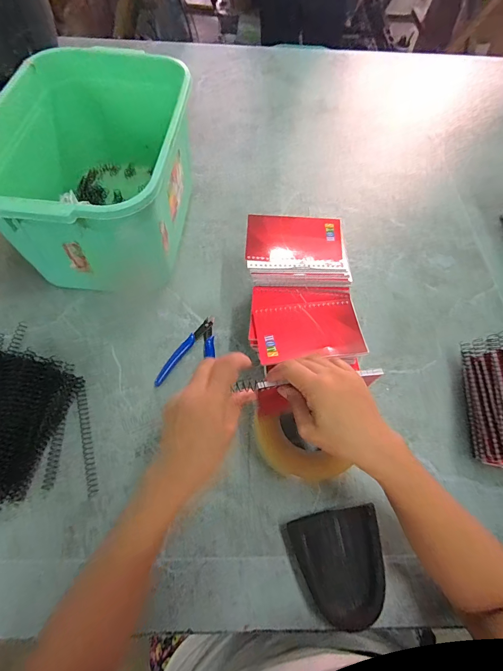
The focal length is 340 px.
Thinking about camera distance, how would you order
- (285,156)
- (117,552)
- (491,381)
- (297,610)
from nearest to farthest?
1. (117,552)
2. (297,610)
3. (491,381)
4. (285,156)

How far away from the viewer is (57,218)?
0.365m

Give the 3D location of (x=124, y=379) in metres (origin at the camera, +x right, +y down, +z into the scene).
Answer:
(-0.177, 0.061, 0.477)

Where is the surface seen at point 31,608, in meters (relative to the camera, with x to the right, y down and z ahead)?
(-0.231, 0.286, 0.358)

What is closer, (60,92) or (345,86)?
(60,92)

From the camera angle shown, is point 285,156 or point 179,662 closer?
point 179,662

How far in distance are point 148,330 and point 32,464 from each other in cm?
22.2

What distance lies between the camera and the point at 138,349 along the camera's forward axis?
49.8 cm

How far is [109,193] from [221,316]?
0.334 m

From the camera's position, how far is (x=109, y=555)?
0.983 ft

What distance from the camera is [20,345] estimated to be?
1.550ft

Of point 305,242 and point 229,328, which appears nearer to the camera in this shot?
point 305,242

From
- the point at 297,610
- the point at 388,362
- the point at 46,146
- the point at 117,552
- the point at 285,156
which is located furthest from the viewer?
the point at 285,156

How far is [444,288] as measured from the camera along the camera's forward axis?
1.866 feet

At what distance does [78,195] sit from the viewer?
0.621m

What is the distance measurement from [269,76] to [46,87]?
1.818ft

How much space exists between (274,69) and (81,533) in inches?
41.25

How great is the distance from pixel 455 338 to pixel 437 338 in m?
0.027

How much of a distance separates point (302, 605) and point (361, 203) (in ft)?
2.079

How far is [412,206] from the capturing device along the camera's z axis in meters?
0.656

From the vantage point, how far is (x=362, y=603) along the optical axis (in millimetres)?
358

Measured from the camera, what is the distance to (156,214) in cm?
43.1

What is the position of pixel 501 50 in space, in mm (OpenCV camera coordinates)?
(1457, -1661, 1989)
